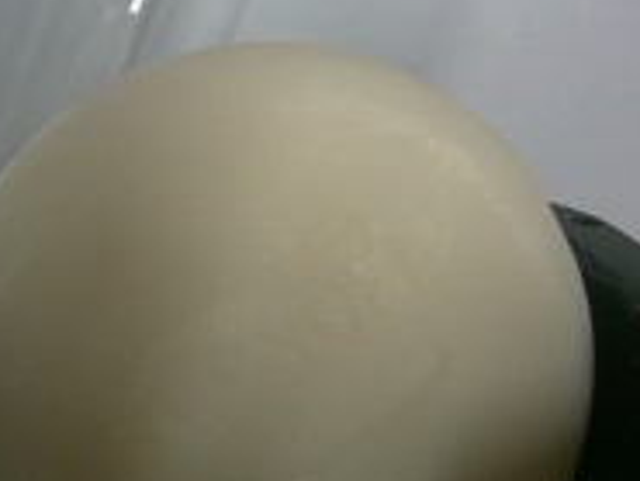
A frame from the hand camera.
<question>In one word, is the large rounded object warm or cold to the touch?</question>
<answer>Unknown</answer>
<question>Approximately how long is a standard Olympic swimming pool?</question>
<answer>A standard Olympic swimming pool is 50 metres long.</answer>
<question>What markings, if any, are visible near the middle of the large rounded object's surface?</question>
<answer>Faint yellowish marks</answer>
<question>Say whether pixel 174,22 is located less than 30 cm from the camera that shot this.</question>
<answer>Yes</answer>
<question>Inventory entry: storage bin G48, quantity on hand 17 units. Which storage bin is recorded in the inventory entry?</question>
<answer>Bin G48</answer>
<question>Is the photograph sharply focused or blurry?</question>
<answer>The photograph is blurry, with little fine detail visible.</answer>
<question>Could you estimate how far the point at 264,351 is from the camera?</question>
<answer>About 7.0 cm</answer>
